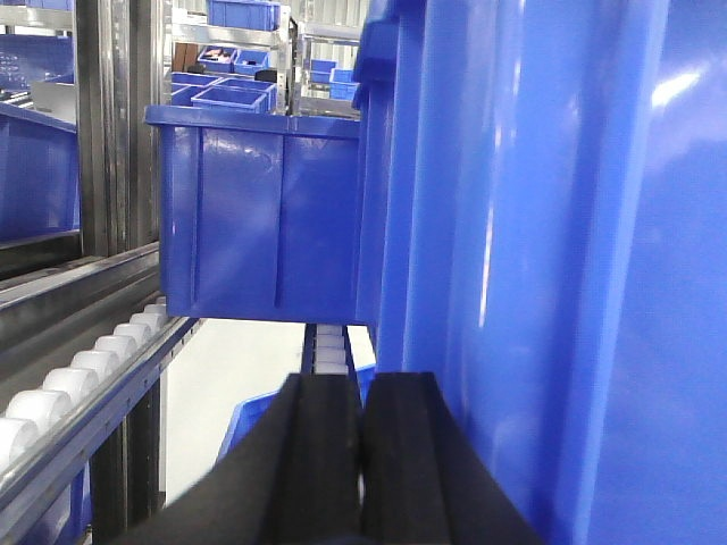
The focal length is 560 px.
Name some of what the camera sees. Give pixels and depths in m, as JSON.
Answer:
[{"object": "blue bin", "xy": [544, 228], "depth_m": 0.114}]

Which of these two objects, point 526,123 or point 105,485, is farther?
point 105,485

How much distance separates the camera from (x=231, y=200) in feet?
1.676

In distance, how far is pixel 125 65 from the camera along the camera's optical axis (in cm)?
83.7

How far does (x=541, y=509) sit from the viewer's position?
4.50 inches

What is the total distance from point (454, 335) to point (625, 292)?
0.129ft

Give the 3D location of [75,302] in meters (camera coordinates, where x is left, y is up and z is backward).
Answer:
(0.253, -0.052, -0.525)

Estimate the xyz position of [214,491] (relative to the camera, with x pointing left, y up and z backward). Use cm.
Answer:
(1.8, -3.3, -7.6)

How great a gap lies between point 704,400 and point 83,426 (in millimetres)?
378

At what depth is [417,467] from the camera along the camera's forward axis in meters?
0.085

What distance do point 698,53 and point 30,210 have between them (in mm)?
861

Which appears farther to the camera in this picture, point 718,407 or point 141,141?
point 141,141

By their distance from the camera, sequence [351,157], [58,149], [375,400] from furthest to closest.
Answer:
[58,149] > [351,157] > [375,400]

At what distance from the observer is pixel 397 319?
9.79 inches

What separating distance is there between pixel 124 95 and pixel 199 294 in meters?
0.407

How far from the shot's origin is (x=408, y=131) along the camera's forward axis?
0.217m

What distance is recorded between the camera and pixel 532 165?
113mm

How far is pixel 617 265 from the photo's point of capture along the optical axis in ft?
0.334
